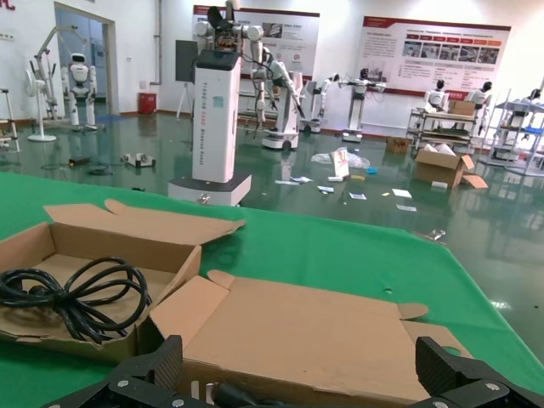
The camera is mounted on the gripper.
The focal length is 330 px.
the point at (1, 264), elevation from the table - 2.8 cm
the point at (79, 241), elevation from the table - 2.8 cm
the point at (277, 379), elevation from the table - 5.1 cm
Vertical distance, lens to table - 27.9 cm
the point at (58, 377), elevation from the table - 0.0 cm
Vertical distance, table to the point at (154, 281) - 0.0 cm
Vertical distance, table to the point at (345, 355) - 3.1 cm
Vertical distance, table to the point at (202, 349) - 4.8 cm
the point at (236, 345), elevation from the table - 4.1 cm
